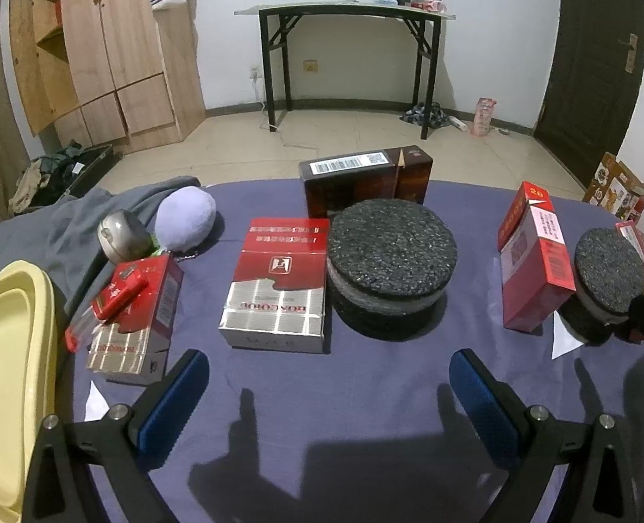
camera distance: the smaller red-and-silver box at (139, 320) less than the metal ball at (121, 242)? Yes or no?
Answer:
Yes
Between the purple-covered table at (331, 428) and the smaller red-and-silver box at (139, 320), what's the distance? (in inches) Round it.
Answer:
5 in
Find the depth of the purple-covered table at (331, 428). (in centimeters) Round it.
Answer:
14 cm
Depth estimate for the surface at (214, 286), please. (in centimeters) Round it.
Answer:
20 cm
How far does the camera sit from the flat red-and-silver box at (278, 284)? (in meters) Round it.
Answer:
0.17 m
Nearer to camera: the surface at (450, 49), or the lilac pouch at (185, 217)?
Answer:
The lilac pouch at (185, 217)
